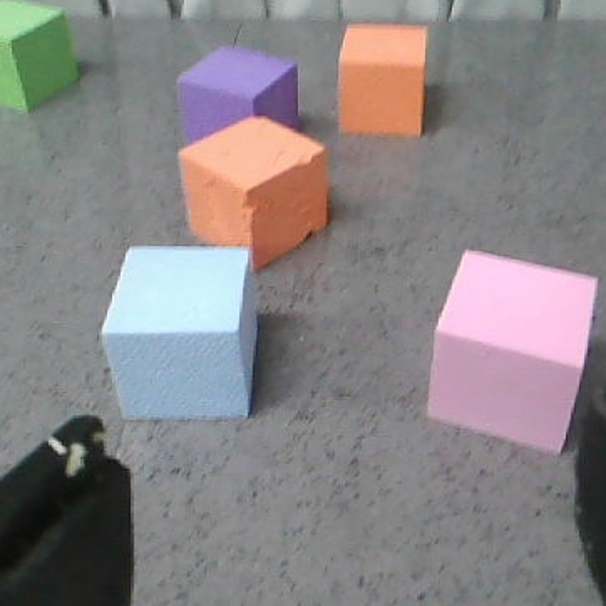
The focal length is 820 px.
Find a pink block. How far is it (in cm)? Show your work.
Position in the image: (514, 322)
Edge pixels: (490, 434), (528, 263)
Span in the image = √((528 − 490)² + (434 − 263)²) = 175 px
Actual span ≈ 8.1 cm
Distance = focal length × actual span ÷ span in the image = 820 × 8.1 ÷ 175 = 38.0 cm
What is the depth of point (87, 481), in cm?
10.1
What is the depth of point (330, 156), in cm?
57.6
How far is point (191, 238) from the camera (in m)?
0.503
